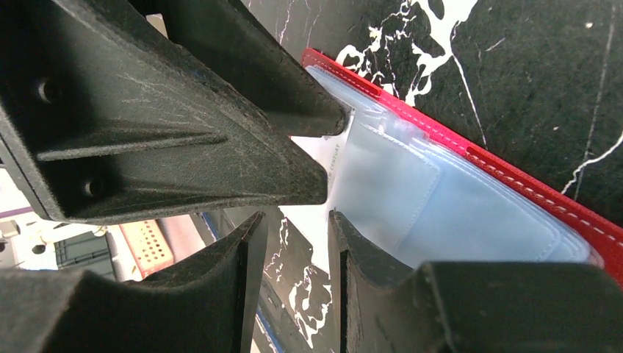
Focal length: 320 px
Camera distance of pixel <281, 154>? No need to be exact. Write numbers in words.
nine centimetres
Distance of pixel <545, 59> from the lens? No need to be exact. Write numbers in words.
nine centimetres
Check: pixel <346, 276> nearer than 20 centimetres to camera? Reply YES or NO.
YES
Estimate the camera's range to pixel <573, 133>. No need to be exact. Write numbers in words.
eight centimetres
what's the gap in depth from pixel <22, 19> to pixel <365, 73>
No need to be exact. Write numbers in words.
six centimetres
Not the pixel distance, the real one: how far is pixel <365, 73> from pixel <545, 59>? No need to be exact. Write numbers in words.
seven centimetres
